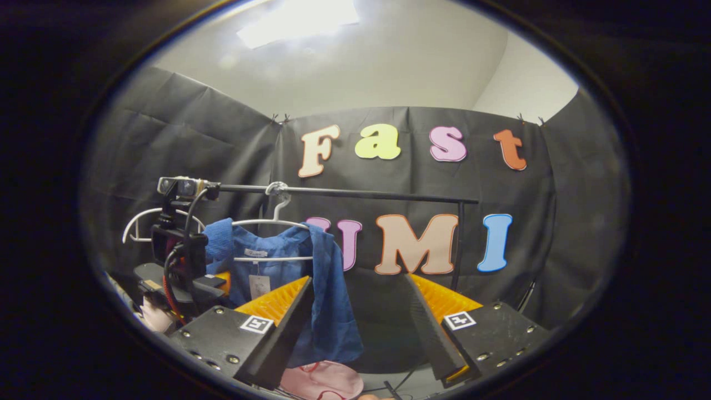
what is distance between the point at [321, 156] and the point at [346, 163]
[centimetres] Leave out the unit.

17.9

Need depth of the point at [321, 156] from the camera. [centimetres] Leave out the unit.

97.8

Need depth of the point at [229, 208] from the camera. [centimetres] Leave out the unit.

72.6

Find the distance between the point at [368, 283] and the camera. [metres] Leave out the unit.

0.713

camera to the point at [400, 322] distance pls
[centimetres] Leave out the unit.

61.6

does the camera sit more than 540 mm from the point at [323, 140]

yes

